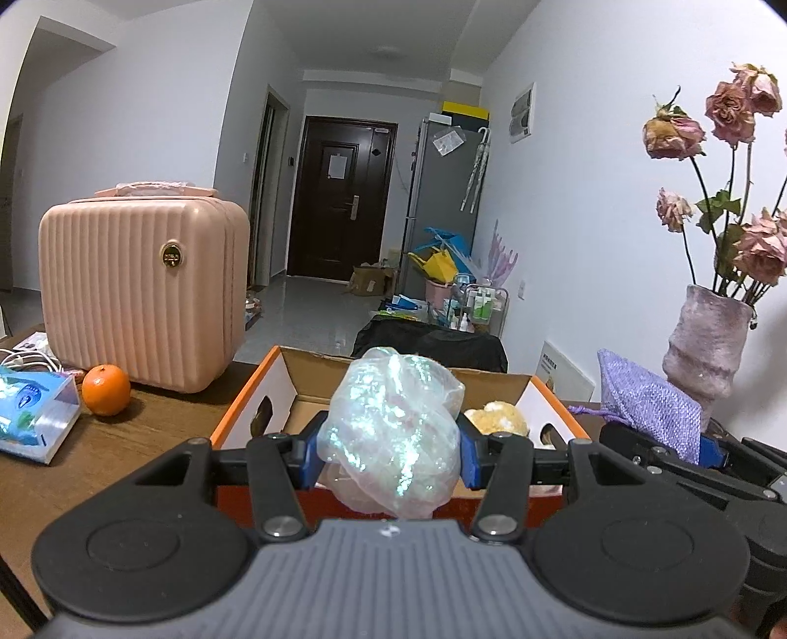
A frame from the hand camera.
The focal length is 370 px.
Estimate the width of the iridescent bag located at (394, 433): is it below 89 mm? (yes/no)

Yes

In comparison to the hallway door located at (338, 197), how is the iridescent bag located at (394, 433) placed relative to the camera: farther or closer?

closer

Taking the open cardboard box located at (295, 379) as the reference, is the iridescent bag located at (394, 433) closer or farther from the camera's point of view?

closer

To drag the hallway door located at (338, 197) across to the iridescent bag located at (394, 433), does it go up or down in the image?

down

Toward the hallway door located at (338, 197) in the image: is the open cardboard box located at (295, 379) moved up or down?

up

